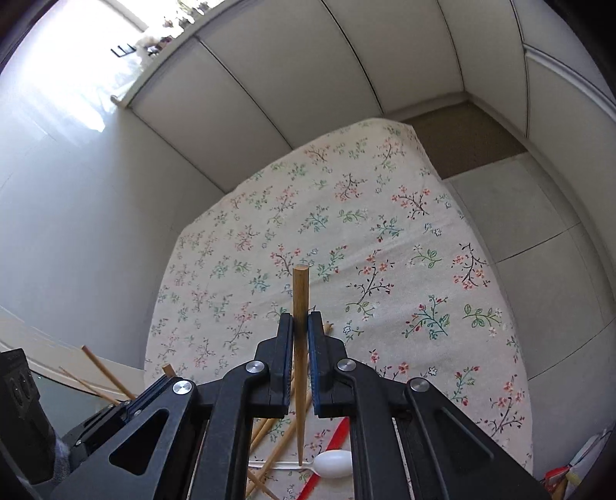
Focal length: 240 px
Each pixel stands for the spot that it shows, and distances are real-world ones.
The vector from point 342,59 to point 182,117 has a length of 62.6 cm.
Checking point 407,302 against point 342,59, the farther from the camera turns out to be point 342,59.
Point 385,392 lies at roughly 6.3 cm from the camera.
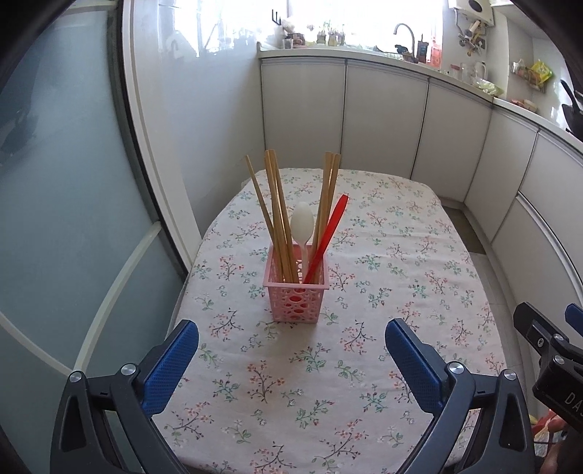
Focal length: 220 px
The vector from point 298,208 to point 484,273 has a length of 103.2 cm.
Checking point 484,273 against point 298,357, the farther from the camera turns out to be point 484,273.
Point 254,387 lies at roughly 26.1 cm from the camera.
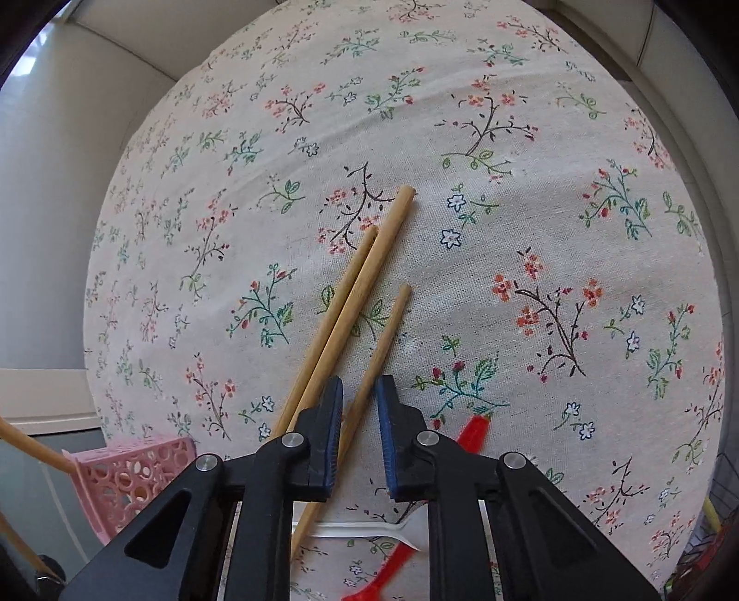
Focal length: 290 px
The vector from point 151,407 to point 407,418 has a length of 23.3 cm.
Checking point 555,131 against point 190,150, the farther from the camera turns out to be point 190,150.
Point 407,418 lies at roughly 9.2 cm from the camera.
